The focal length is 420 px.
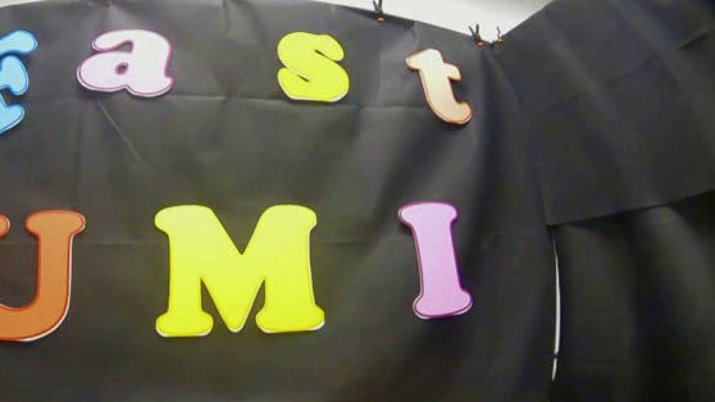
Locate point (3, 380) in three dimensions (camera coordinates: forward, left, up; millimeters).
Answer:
(445, 597, -351)

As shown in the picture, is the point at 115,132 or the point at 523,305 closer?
the point at 115,132

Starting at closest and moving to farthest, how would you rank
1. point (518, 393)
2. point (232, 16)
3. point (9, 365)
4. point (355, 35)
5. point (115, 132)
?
point (9, 365) → point (115, 132) → point (518, 393) → point (232, 16) → point (355, 35)

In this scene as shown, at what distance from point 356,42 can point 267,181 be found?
1.831 ft

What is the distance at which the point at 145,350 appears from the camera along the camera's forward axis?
0.606 metres

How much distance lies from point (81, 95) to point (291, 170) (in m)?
0.500

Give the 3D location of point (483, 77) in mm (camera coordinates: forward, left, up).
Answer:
(1158, -412, 422)

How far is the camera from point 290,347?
28.66 inches

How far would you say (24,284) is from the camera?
1.762ft

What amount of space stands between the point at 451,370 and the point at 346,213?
1.500 ft

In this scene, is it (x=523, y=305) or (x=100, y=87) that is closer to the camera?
(x=100, y=87)

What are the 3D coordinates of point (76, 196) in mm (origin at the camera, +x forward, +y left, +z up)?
(645, 523, 28)

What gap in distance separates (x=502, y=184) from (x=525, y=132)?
23.0cm

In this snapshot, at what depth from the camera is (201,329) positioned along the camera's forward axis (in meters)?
0.669

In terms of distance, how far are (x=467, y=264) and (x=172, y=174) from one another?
2.246ft

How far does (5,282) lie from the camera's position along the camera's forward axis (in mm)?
518

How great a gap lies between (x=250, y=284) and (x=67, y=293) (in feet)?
1.144

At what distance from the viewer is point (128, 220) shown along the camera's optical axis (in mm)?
679

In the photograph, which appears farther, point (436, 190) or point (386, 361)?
point (436, 190)

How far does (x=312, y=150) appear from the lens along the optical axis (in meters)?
0.904

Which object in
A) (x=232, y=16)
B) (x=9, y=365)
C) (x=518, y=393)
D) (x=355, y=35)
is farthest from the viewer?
(x=355, y=35)

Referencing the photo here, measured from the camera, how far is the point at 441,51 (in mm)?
1176

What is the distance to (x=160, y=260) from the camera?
680mm
